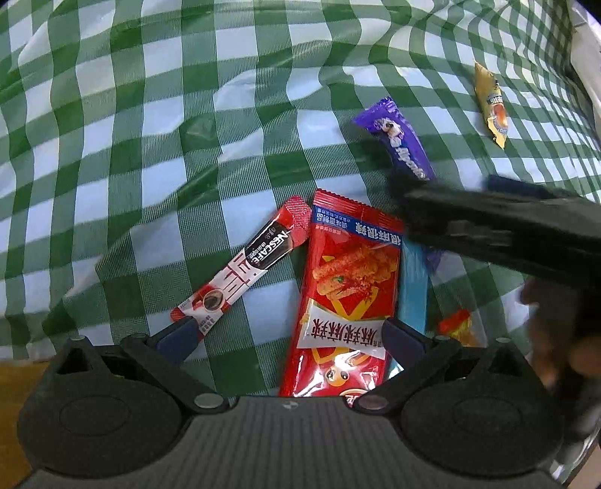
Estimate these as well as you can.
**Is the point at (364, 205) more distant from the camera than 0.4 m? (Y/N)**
N

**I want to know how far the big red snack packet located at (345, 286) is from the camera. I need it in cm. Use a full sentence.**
The distance between the lens and the big red snack packet located at (345, 286) is 15.6 cm.

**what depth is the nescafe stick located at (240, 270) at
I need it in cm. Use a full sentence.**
The camera sees the nescafe stick located at (240, 270) at a depth of 15.4 cm.

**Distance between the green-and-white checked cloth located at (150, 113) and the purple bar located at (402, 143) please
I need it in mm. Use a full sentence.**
The vector from the green-and-white checked cloth located at (150, 113) to the purple bar located at (402, 143) has a length of 182 mm.

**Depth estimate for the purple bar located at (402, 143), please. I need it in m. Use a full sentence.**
The range from the camera to the purple bar located at (402, 143) is 0.160 m.

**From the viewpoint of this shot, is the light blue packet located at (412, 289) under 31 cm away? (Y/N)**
Y

